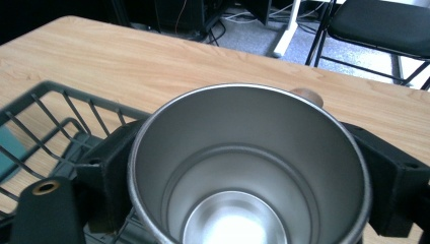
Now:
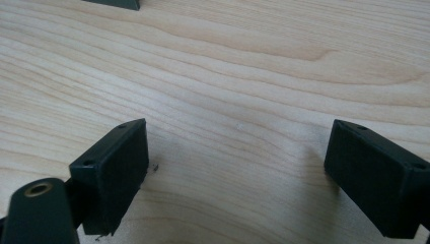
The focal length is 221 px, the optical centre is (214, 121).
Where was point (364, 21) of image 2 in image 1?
out of view
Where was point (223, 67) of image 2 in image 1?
out of view
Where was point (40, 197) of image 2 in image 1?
on the gripper
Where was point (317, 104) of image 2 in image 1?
out of view
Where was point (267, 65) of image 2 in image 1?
out of view
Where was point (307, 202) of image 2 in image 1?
out of view
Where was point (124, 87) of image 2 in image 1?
out of view
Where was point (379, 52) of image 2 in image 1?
out of view
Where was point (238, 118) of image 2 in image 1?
out of view
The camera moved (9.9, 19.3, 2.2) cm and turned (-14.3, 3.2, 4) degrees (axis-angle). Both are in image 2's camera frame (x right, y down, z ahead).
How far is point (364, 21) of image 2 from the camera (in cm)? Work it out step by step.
Same point in image 1: out of view, so can't triangulate
Depth ≈ 14.6 cm
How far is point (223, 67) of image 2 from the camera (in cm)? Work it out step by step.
Same point in image 1: out of view, so can't triangulate
Depth ≈ 12.9 cm
